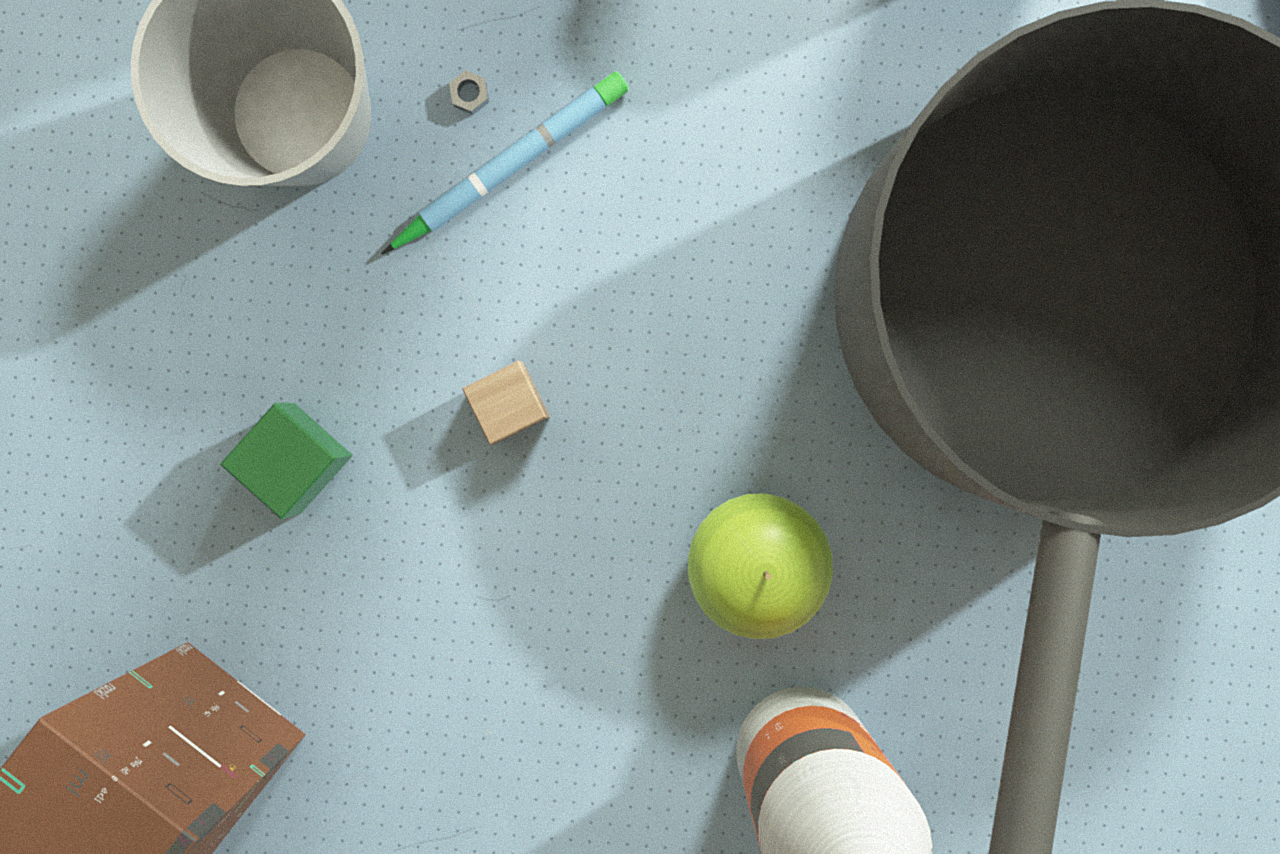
Question: How far from the camera would you say the pen seen at [513, 159] is?
A. 1218 mm
B. 609 mm
Answer: B

Question: What's the depth of the pot seen at [1079, 311] in this frame?
A. 617 mm
B. 311 mm
Answer: A

Question: Tell me the distance from the camera to the cube seen at [286, 459].
A. 308 mm
B. 586 mm
Answer: B

Question: Guess how far the spot at [753, 555] is from the lens.
A. 367 mm
B. 238 mm
C. 565 mm
Answer: C

Question: Say the depth of the spot at [842, 207].
A. 620 mm
B. 984 mm
C. 2481 mm
D. 1563 mm
Answer: A

Question: The pot seen at [1079, 311] to the pen seen at [513, 159], how far?
A. 265 mm
B. 1124 mm
C. 545 mm
Answer: A

